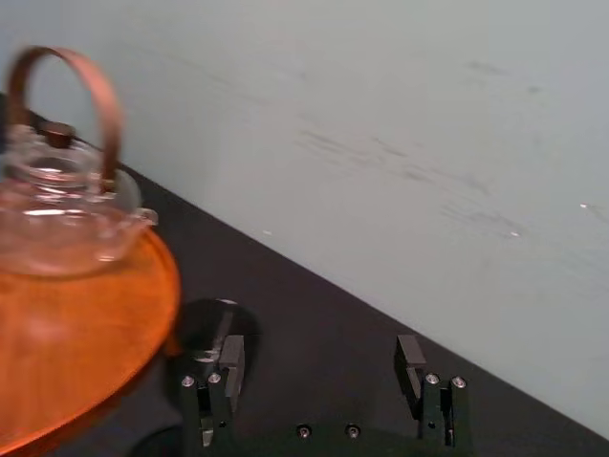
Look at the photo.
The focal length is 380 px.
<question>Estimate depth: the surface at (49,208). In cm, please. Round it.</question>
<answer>31 cm.</answer>
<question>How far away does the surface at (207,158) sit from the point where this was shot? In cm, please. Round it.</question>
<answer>52 cm.</answer>
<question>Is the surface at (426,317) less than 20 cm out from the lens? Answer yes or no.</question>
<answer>No.</answer>
